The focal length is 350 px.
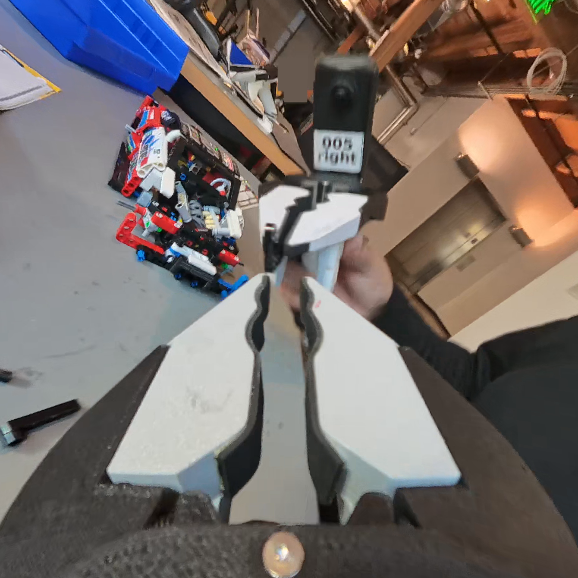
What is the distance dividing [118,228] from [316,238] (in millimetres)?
177

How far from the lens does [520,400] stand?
274mm

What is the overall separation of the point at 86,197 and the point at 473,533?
1.037 feet

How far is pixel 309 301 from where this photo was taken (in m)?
0.12

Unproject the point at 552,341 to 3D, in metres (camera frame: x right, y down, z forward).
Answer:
(0.246, 0.051, 0.325)

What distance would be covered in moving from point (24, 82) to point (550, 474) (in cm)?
53.0

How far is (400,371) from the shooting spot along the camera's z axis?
0.09 meters

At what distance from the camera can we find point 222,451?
6.6 centimetres

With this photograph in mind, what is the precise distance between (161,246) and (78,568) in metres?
0.28

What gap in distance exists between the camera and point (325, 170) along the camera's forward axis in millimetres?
299

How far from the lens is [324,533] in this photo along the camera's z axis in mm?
50

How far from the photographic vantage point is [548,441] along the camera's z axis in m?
0.23

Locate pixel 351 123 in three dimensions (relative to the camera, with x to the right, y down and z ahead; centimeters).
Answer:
(4.7, -12.3, 27.0)

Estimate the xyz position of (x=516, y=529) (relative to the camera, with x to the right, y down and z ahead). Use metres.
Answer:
(0.037, 0.039, 0.054)

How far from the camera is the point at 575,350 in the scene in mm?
296

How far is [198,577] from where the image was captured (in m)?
0.04
